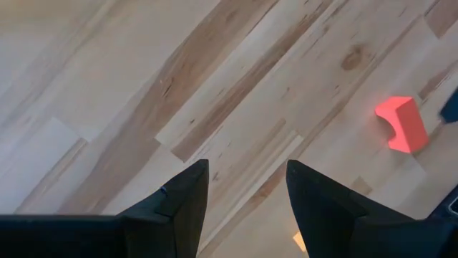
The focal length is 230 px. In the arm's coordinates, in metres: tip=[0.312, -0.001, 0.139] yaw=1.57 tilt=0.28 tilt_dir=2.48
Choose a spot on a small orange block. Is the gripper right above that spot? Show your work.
Small orange block: at (398, 110)
Going straight down, the gripper lands at: (217, 131)
Gap right in the image ≈ 0.201 m
Gap up in the image ≈ 0.022 m
Image right, in the arm's axes = (cos(yaw), sin(yaw)) = (cos(1.57), sin(1.57)) = (0.001, 1.000)
Image up, in the arm's axes = (-sin(yaw), cos(yaw)) = (-1.000, 0.001)
Move = gap right × image right + gap up × image up = 0.201 × (0.001, 1.000) + 0.022 × (-1.000, 0.001) = (-0.022, 0.201) m
Goal = tip + move = (0.312, -0.001) + (-0.022, 0.201) = (0.290, 0.200) m
Distance to move = √((-0.022)² + 0.201²) = 0.202 m
Lined up (within 0.02 m)? 0.202 ≥ 0.02, so no
